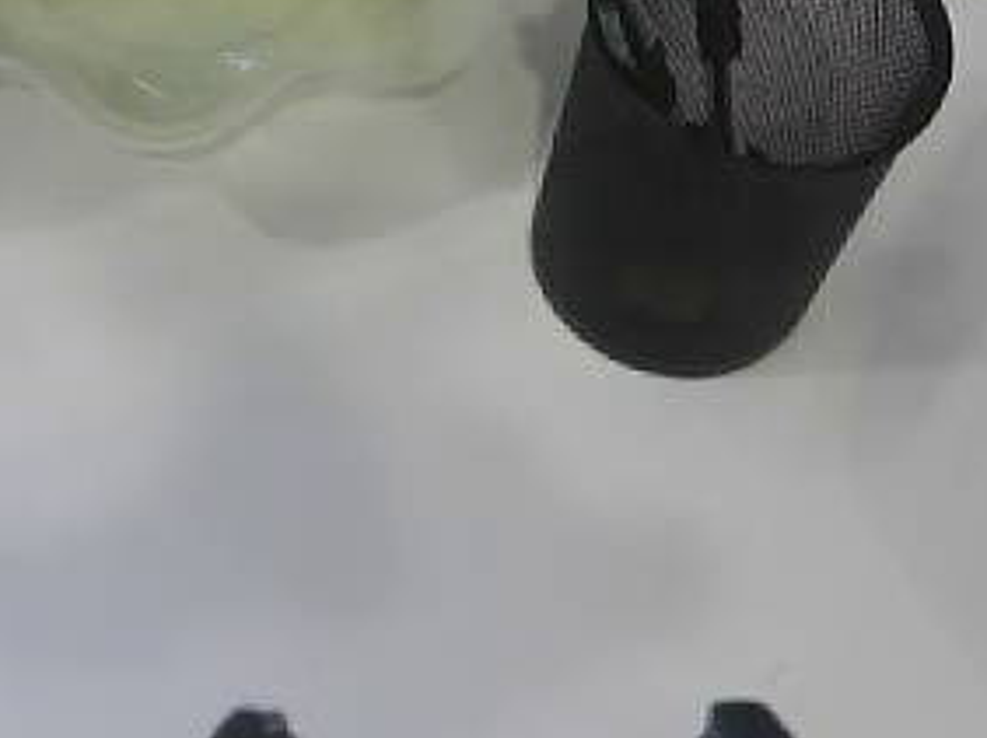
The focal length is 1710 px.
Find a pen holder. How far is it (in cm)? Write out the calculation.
Pixel: (687, 243)
Opposite edges: (574, 79), (880, 181)
Size in pixels = √((880 − 574)² + (181 − 79)²) = 323 px
Real size ≈ 7.1 cm
Depth = focal length × real size / size in pixels = 1710 × 7.1 / 323 = 37.6 cm
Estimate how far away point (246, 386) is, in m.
0.438
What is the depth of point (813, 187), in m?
0.368
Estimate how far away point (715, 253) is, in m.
0.396
